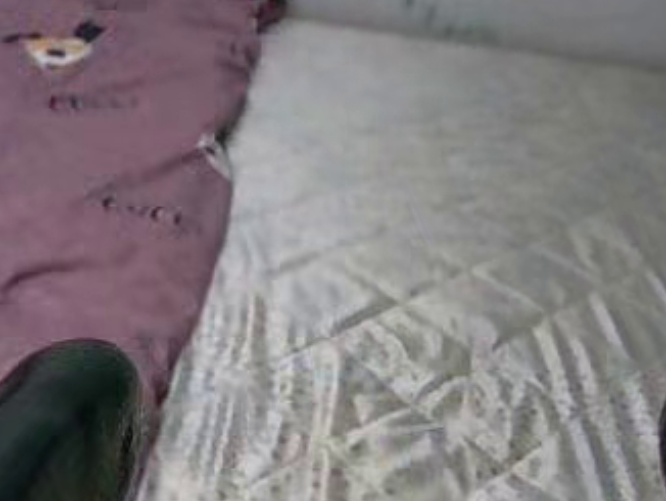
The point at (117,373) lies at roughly 3.7 in from the camera.
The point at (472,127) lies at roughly 42.9 in from the camera.
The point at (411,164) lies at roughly 38.5 in from the camera.
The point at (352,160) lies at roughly 37.9 in from the camera.
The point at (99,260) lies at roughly 27.4 in from the camera.
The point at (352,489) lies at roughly 21.5 in from the camera.
